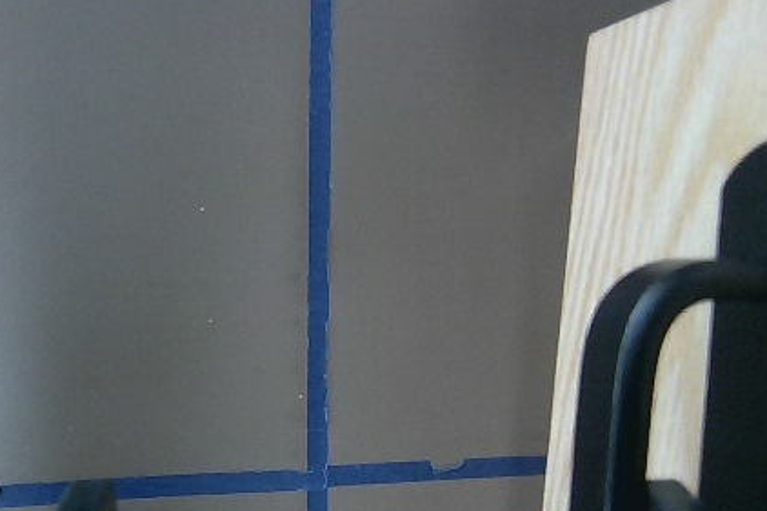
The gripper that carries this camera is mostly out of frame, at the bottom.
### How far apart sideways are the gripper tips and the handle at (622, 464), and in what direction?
From here, 3.9 cm to the right.

